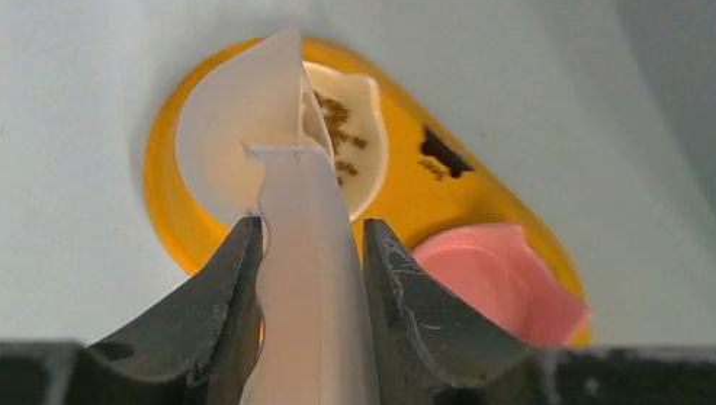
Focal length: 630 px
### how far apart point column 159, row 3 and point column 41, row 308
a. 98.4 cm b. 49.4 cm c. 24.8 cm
c

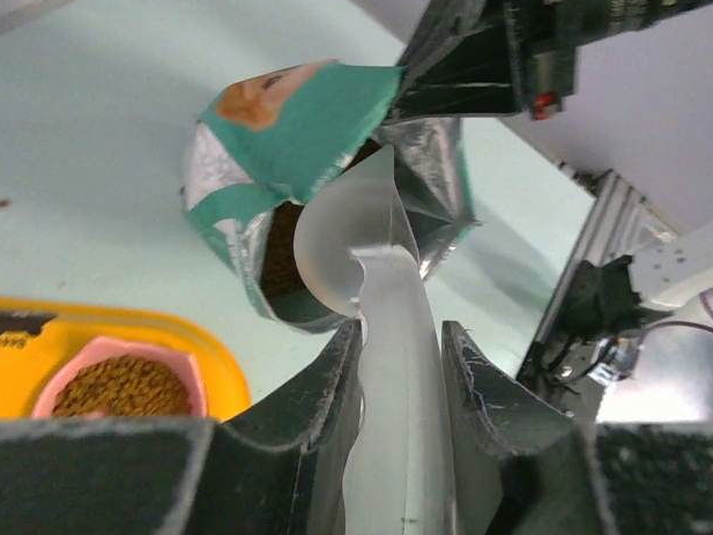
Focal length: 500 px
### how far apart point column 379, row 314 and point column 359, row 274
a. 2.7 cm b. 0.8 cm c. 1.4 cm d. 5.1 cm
a

